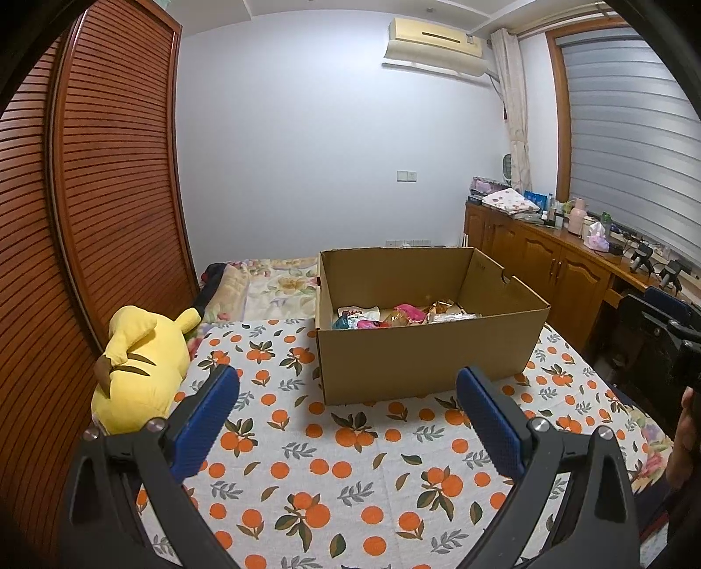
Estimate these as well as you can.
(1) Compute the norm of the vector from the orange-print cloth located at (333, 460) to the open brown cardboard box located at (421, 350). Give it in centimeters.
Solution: 15.5 centimeters
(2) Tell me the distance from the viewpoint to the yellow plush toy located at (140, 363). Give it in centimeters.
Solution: 43.5 centimeters
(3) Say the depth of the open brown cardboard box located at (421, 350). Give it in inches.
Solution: 11.1 inches
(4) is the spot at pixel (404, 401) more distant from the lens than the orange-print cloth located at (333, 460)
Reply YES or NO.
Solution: YES
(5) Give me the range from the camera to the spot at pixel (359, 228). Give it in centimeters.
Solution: 220.9 centimeters
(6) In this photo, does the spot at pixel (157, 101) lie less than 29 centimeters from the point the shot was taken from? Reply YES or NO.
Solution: NO
